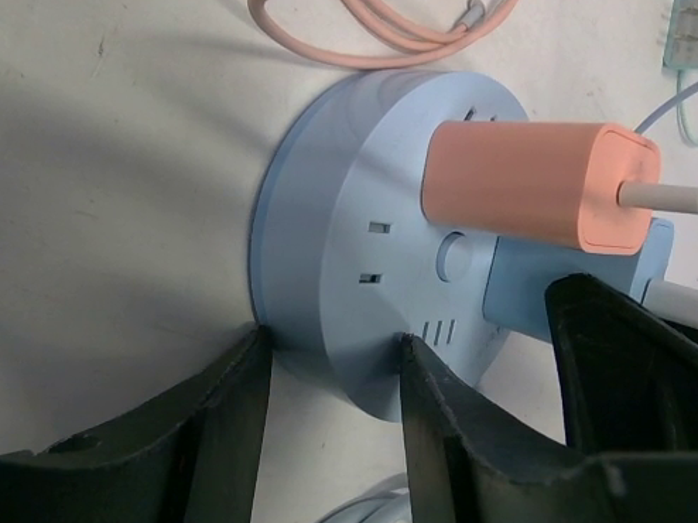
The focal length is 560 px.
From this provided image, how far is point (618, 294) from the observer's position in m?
0.139

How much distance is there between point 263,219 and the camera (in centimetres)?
14.0

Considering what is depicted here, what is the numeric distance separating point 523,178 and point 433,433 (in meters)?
0.062

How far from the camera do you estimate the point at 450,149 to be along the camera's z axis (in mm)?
136

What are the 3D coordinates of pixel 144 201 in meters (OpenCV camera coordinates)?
(-0.045, -0.013, 0.123)

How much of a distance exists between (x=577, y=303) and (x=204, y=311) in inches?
3.81

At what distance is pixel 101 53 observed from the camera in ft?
0.363

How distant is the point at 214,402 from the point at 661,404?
0.340ft

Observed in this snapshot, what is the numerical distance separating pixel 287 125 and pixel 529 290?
0.275 ft

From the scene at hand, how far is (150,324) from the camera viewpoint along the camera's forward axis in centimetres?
13.0

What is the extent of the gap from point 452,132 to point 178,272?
75 mm

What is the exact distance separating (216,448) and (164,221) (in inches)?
2.26

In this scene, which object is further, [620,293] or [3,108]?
[620,293]

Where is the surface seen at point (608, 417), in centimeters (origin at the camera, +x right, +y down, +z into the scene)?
(6.5, 3.9, 13.5)

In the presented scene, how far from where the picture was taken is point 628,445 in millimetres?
132

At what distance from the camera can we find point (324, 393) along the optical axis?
177 millimetres

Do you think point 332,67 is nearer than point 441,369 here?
No

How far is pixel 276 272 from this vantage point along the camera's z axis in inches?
5.39

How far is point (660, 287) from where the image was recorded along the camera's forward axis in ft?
0.490

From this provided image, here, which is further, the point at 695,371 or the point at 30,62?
the point at 695,371

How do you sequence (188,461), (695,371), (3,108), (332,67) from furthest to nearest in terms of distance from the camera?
(332,67) > (695,371) > (3,108) > (188,461)

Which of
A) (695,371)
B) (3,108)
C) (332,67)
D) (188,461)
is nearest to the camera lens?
(188,461)

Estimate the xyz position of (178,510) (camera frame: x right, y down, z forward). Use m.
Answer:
(-0.023, 0.034, 0.073)
